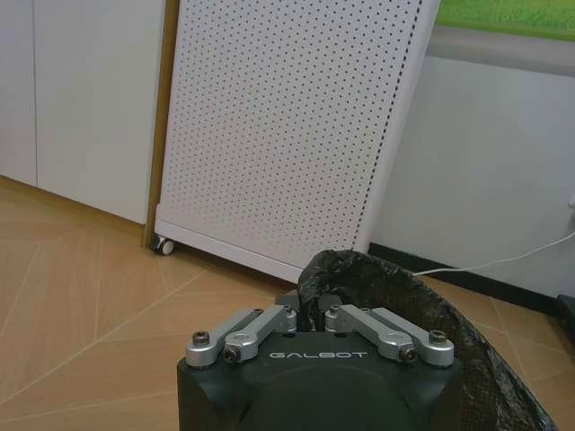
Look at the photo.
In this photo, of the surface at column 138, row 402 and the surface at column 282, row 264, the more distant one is the surface at column 282, row 264.
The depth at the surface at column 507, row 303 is 45.0 in.
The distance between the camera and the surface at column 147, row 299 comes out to 30.5 in.
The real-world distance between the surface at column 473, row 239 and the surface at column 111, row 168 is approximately 44.2 in.
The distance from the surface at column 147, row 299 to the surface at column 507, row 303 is 43.0 in.
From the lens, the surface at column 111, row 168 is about 37.8 in away.
